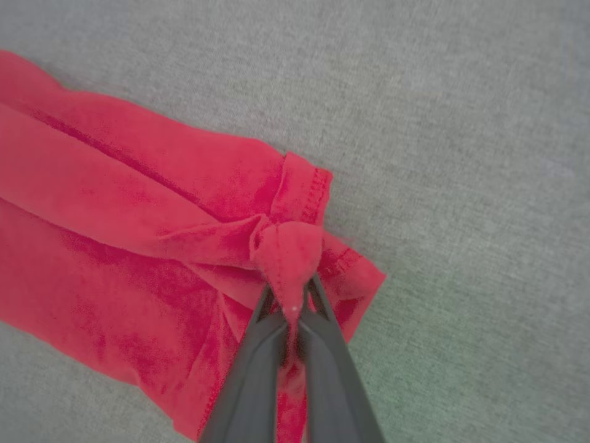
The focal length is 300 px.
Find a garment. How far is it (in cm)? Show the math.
Pixel: (77, 202)
Endpoints: (68, 354), (153, 112)
Apparent size = √((153 - 68)² + (354 - 112)²) = 256 px
Actual size ≈ 12.1 cm
Depth = focal length · actual size / apparent size = 300 · 12.1 / 256 = 14.2 cm
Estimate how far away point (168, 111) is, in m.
0.16
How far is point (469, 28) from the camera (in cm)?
14.8
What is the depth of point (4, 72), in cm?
15.4
